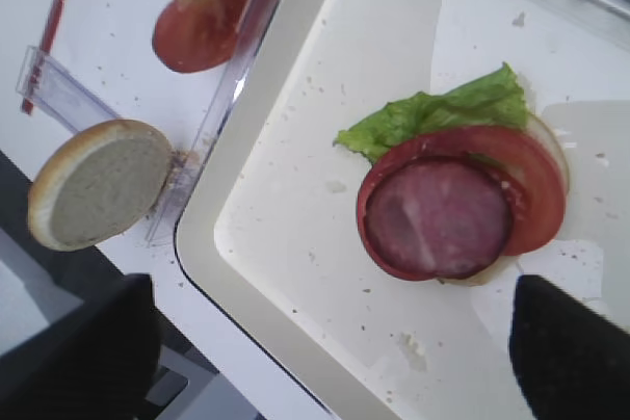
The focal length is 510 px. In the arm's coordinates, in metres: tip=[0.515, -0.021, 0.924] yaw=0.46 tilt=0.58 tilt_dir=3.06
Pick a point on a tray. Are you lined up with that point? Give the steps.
Tray: at (405, 360)
Going straight down, the gripper lands at: (460, 232)
Error right in the picture ≈ -0.037 m
Error up in the picture ≈ -0.080 m
Picture right, in the arm's axes = (cos(yaw), sin(yaw)) = (cos(0.46), sin(0.46)) = (0.896, 0.444)
Picture up, in the arm's axes = (-sin(yaw), cos(yaw)) = (-0.444, 0.896)
Move = error right × picture right + error up × picture up = -0.037 × (0.896, 0.444) + (-0.080) × (-0.444, 0.896) = (0.002, -0.088) m
New position = tip + move = (0.515, -0.021) + (0.002, -0.088) = (0.517, -0.109) m
Length of the move = √(0.002² + (-0.088)²) = 0.088 m
Lined up (within 0.02 m)? 0.088 ≥ 0.02, so no
